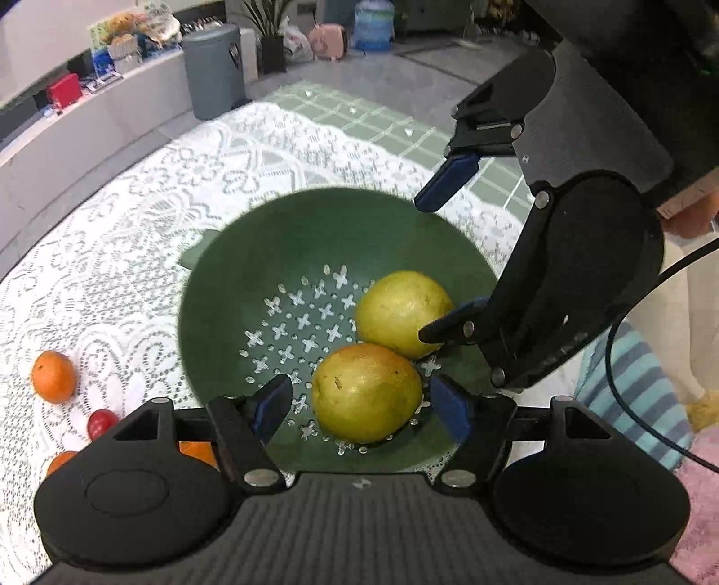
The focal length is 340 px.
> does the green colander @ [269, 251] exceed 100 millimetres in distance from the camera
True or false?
true
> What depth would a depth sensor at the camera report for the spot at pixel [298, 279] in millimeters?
It's 274 millimetres away.
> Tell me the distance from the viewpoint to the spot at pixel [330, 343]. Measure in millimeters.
Roughly 256 millimetres.
